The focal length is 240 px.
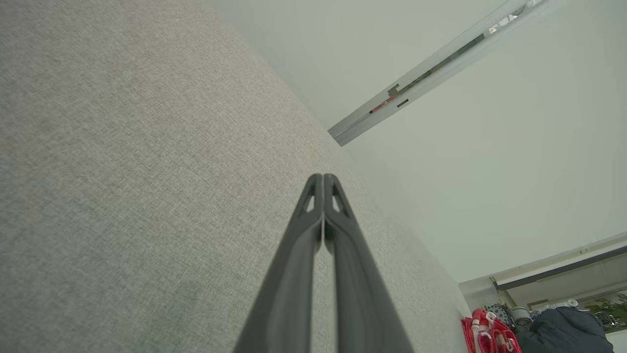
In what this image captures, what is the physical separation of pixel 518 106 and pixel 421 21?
372 millimetres

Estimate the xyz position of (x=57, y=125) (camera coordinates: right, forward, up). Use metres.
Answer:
(-0.154, 0.135, 0.026)

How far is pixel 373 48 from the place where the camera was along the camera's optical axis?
0.636 meters

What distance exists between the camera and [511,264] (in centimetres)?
101.0

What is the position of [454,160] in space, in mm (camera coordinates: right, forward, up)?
(461, 778, 26)

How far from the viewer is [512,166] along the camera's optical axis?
76.1cm

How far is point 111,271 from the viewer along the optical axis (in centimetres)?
12.5

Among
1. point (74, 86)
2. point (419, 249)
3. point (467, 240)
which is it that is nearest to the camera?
point (74, 86)

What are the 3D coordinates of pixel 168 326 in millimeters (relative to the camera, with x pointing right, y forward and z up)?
(-84, 133, -91)

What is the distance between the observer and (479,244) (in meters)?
0.972

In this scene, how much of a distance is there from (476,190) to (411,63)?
509 mm

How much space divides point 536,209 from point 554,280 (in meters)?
3.876

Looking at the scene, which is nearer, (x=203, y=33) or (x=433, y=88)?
(x=203, y=33)

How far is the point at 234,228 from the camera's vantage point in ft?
0.624

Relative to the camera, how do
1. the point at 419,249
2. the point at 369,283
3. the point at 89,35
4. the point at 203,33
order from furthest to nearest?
the point at 419,249 → the point at 203,33 → the point at 89,35 → the point at 369,283

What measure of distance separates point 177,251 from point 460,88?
2.494ft

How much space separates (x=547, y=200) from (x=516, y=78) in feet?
1.617

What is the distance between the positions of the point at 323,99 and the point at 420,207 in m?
0.548

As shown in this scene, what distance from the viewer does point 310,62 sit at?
2.221 feet

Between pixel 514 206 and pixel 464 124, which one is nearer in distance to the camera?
pixel 464 124

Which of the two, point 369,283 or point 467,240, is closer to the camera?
point 369,283

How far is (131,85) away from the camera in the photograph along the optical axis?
18.4 cm

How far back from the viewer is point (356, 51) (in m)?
0.646
